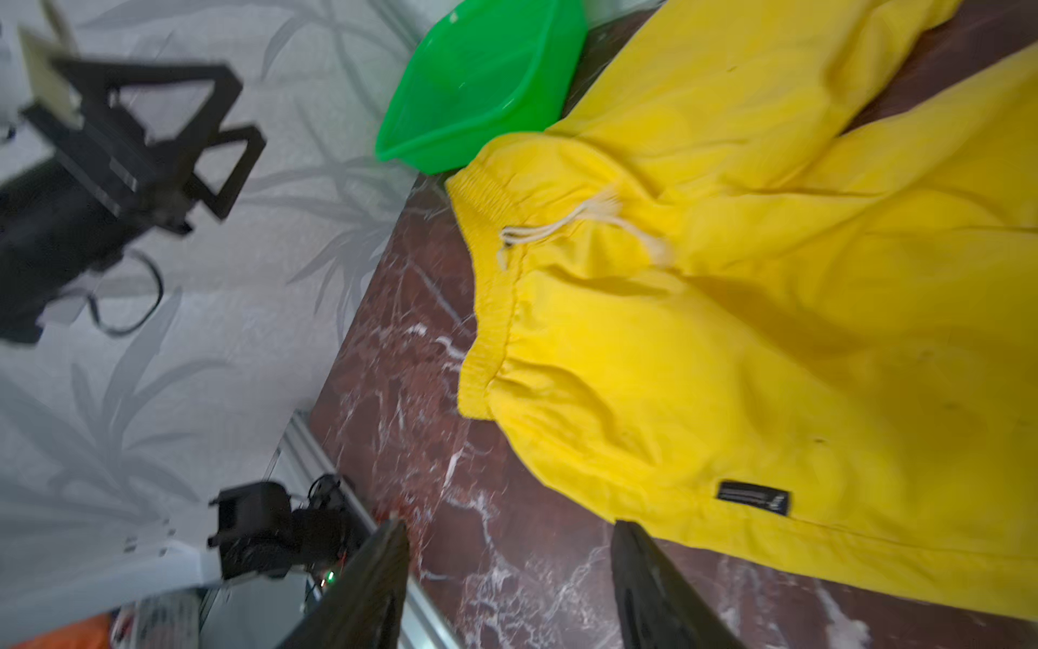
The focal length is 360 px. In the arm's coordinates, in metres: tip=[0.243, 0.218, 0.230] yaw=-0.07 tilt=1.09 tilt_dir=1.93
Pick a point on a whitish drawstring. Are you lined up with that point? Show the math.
Whitish drawstring: pixel (600, 208)
Spot straight below the gripper: (707, 529)
Error right in the picture ≈ -0.028 m
Error up in the picture ≈ 0.248 m
Picture right, in the arm's axes = (cos(yaw), sin(yaw)) = (cos(-0.07), sin(-0.07)) = (0.998, -0.070)
Picture up, in the arm's axes = (-sin(yaw), cos(yaw)) = (0.070, 0.998)
Move = error right × picture right + error up × picture up = -0.028 × (0.998, -0.070) + 0.248 × (0.070, 0.998) = (-0.011, 0.249) m
New position = tip + move = (0.243, 0.218) + (-0.011, 0.249) = (0.232, 0.467) m
Distance to move = √((-0.011)² + 0.249²) = 0.249 m
Lined up (within 0.02 m)? 0.249 ≥ 0.02, so no
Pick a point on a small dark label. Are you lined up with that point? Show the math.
Small dark label: pixel (769, 498)
Spot straight below the gripper: (707, 529)
Error right in the picture ≈ 0.039 m
Error up in the picture ≈ 0.016 m
Picture right, in the arm's axes = (cos(yaw), sin(yaw)) = (cos(-0.07), sin(-0.07)) = (0.998, -0.070)
Picture up, in the arm's axes = (-sin(yaw), cos(yaw)) = (0.070, 0.998)
Move = error right × picture right + error up × picture up = 0.039 × (0.998, -0.070) + 0.016 × (0.070, 0.998) = (0.040, 0.013) m
New position = tip + move = (0.243, 0.218) + (0.040, 0.013) = (0.283, 0.231) m
Distance to move = √(0.040² + 0.013²) = 0.042 m
Lined up (within 0.02 m)? 0.042 ≥ 0.02, so no
